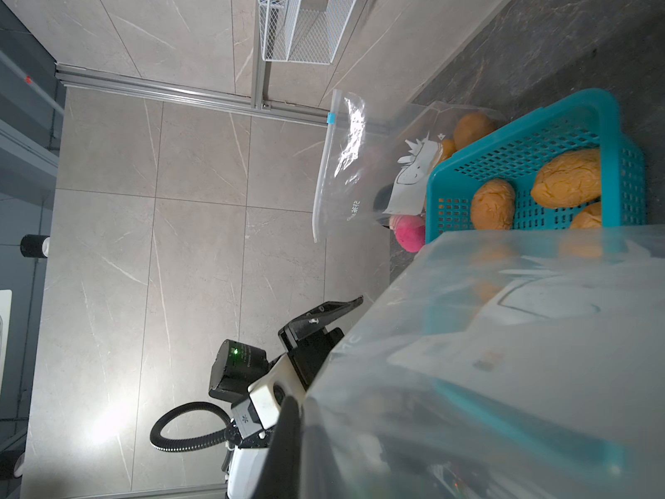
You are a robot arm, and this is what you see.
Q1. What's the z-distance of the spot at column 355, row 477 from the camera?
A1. 62 mm

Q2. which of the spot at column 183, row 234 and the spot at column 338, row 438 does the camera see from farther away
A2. The spot at column 183, row 234

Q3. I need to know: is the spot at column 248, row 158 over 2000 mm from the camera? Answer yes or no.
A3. No

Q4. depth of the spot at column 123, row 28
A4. 575 mm

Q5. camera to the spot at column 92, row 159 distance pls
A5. 711 mm

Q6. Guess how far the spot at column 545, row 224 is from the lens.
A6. 426 mm

